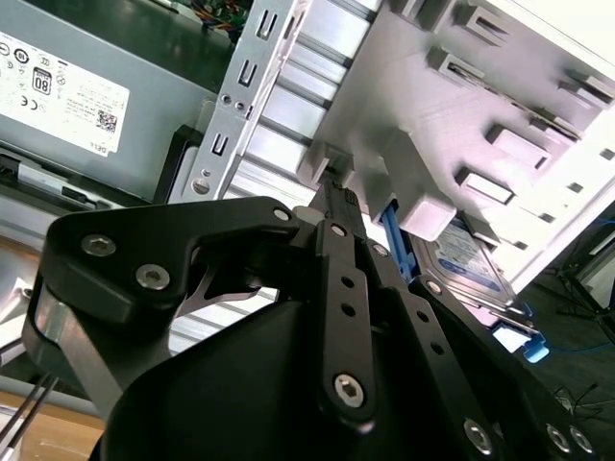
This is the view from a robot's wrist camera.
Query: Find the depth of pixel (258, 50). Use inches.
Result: 6.5
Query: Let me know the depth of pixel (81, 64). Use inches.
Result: 7.3
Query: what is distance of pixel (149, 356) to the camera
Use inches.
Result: 2.8
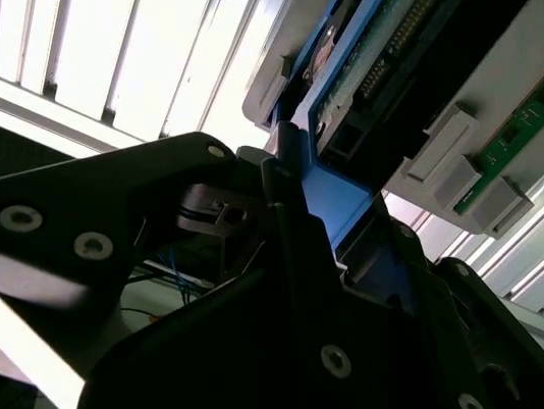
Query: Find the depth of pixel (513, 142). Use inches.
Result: 9.5
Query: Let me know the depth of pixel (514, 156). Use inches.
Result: 9.4
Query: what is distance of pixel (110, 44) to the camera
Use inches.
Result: 9.9
